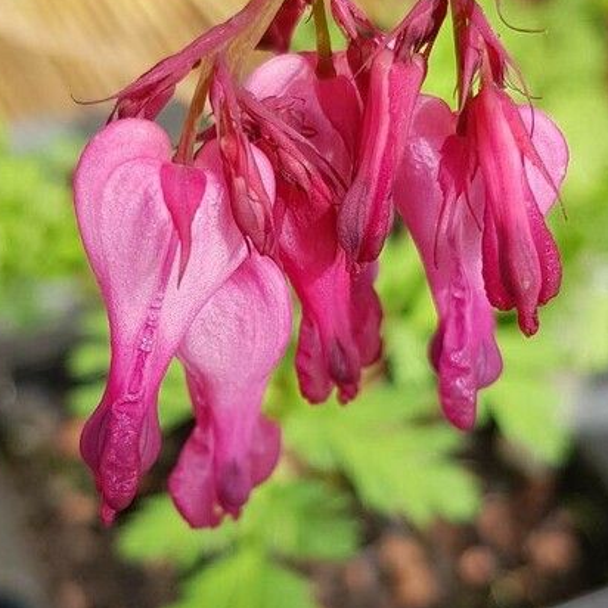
The Euclidean distance from the pink bleeding heart flower near 145,284 to the serrated leaf near 388,452 measures 7.7 cm.
From where the picture was taken, the pink bleeding heart flower near 145,284 is about 11.4 cm away.
The camera is separated from the serrated leaf near 388,452 by 18.6 cm.
The estimated length of the pink bleeding heart flower near 145,284 is 2.5 cm.
